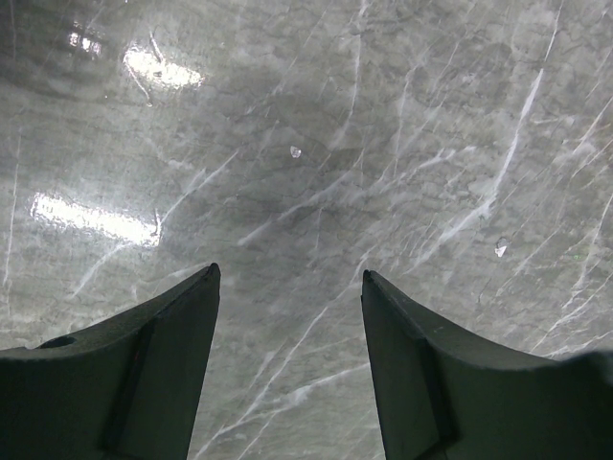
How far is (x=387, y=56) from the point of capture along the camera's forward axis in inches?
8.62

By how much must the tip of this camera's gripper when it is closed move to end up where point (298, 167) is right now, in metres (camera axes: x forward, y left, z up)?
(0.079, -0.002, 0.057)

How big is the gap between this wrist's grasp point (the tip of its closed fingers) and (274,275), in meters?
0.099

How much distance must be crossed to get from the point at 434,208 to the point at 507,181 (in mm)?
59

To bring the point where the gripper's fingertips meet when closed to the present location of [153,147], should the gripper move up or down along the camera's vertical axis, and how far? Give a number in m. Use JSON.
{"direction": "up", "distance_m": 0.065}

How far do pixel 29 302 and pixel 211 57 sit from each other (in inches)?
6.87

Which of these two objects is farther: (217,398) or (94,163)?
(217,398)

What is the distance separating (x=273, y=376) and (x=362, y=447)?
0.116m

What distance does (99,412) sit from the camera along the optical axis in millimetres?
65

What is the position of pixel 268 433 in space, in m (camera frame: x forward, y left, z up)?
(0.289, 0.028, -0.156)

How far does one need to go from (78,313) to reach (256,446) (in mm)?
167

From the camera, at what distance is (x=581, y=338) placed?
1.110ft

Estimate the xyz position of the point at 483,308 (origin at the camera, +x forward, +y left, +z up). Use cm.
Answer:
(29.9, -14.3, -6.1)

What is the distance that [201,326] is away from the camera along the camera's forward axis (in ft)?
0.408

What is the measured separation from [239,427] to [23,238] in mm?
195

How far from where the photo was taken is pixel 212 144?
0.212 m

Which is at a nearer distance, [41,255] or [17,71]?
[17,71]

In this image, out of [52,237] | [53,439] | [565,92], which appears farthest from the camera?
[565,92]

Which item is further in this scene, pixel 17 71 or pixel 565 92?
pixel 565 92

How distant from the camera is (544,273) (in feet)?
0.993

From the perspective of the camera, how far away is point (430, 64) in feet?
0.743

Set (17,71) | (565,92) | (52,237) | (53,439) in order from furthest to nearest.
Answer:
1. (565,92)
2. (52,237)
3. (17,71)
4. (53,439)

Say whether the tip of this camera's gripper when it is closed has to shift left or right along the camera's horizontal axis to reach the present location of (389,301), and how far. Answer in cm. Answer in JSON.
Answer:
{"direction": "right", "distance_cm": 3.0}

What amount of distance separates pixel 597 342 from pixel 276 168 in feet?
1.128

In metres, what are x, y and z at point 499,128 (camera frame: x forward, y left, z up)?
(0.251, -0.131, 0.070)

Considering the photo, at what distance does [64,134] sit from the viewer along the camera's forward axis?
0.635 feet

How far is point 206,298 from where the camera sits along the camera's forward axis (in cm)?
13.0
